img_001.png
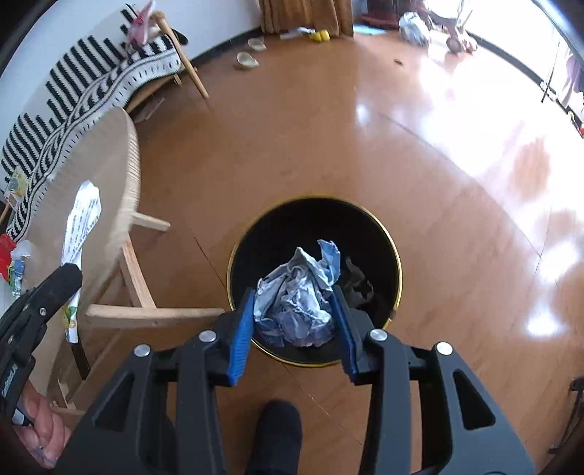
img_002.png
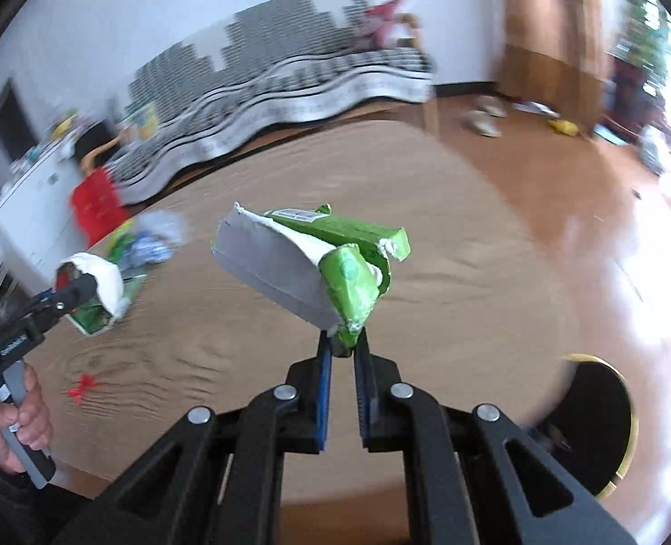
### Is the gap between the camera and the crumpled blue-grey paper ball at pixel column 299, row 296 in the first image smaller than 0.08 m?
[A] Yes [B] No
B

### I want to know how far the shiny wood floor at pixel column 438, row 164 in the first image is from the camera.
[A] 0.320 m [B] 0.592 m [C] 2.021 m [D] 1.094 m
B

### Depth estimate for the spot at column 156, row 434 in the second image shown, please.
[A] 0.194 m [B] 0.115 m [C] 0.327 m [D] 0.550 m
A

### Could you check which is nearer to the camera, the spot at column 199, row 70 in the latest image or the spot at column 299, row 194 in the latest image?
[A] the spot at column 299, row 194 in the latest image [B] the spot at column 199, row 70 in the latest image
A

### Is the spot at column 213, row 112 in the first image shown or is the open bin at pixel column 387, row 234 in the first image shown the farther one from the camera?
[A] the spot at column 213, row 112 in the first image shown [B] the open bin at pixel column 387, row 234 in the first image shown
A

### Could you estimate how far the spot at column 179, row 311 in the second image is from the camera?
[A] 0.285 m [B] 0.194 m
A

